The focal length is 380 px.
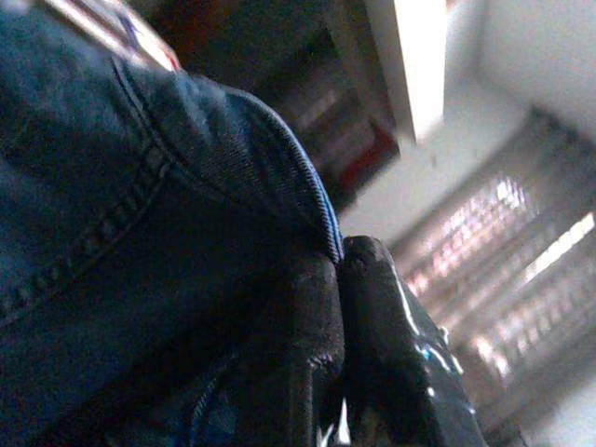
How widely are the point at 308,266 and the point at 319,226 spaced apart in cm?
1.2

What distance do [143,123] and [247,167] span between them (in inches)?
1.62

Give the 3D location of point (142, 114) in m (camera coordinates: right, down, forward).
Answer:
(-0.046, -0.032, 0.108)

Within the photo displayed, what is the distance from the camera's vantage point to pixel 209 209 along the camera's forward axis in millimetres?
104

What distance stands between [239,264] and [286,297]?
39 mm

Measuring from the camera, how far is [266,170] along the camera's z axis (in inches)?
3.38

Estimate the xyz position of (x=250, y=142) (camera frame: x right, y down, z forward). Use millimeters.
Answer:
(-12, -19, 87)

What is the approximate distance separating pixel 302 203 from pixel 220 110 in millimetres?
35

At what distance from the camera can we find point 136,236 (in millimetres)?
113

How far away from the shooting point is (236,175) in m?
0.09

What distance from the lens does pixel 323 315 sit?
0.06m

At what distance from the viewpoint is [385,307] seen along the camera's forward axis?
0.215ft

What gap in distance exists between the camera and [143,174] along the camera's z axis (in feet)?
0.36

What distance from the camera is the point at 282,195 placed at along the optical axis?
8.5cm

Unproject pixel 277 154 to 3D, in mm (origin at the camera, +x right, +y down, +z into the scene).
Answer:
(-5, -16, 84)

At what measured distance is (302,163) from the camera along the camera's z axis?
8.2 centimetres

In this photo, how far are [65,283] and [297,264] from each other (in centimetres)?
8.5

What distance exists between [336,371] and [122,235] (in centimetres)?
8.4
